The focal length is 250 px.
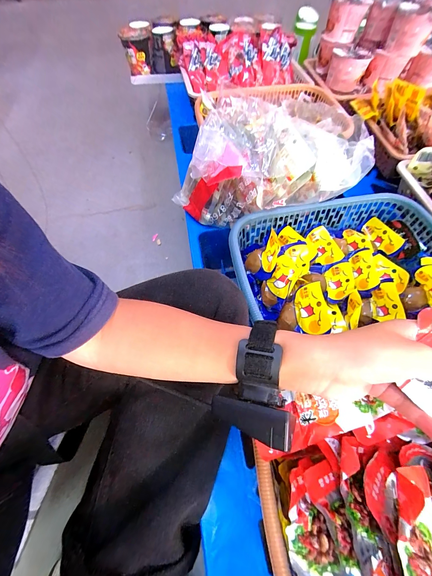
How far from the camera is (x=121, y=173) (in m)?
0.827

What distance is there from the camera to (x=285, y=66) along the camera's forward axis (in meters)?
0.751

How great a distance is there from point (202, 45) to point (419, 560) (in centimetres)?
108.3

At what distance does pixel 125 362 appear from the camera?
0.244 metres

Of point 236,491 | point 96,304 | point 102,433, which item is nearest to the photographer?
point 96,304

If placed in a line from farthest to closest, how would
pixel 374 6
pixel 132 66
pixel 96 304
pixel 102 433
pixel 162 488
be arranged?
1. pixel 132 66
2. pixel 374 6
3. pixel 102 433
4. pixel 162 488
5. pixel 96 304

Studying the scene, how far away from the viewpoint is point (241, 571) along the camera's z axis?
0.916 ft

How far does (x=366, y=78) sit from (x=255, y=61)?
0.309m

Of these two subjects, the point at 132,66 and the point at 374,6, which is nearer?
the point at 374,6

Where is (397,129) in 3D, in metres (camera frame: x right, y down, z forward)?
(0.400, -0.350, 0.555)

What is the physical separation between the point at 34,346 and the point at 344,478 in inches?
11.56

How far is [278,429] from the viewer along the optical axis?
200 millimetres

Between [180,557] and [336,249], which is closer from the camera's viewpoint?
[180,557]

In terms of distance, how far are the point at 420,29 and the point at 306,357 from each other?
846 mm

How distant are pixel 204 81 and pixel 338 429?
84.9cm

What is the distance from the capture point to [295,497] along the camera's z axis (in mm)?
221

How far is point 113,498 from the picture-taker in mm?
294

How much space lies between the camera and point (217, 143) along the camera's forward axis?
408 millimetres

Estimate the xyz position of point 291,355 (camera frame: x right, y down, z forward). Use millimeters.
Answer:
(60, 54, 200)

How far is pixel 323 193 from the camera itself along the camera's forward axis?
0.460 meters

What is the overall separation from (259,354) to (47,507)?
1.529 ft

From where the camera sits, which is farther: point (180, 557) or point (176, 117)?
point (176, 117)

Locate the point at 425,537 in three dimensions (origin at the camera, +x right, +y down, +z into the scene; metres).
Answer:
(0.168, 0.200, 0.202)
